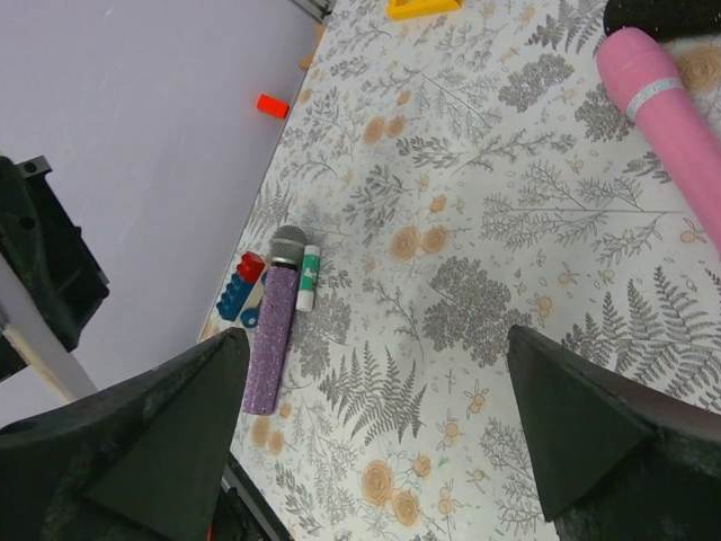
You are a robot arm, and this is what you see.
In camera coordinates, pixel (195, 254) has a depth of 87.6 cm.
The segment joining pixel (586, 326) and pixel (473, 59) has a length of 32.2 cm.
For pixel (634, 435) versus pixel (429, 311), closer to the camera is pixel (634, 435).
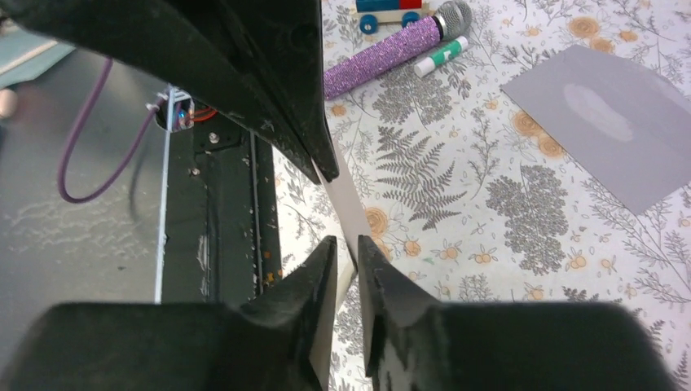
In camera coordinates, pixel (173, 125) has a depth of 53.2 cm.
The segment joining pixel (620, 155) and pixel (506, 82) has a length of 16.3 cm.
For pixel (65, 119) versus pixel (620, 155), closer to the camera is pixel (620, 155).
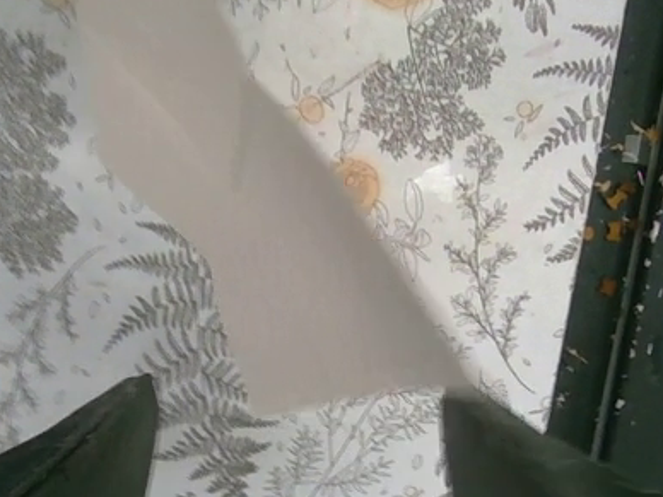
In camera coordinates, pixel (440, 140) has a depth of 36.3 cm.
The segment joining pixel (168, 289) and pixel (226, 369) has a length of 5.1 cm.
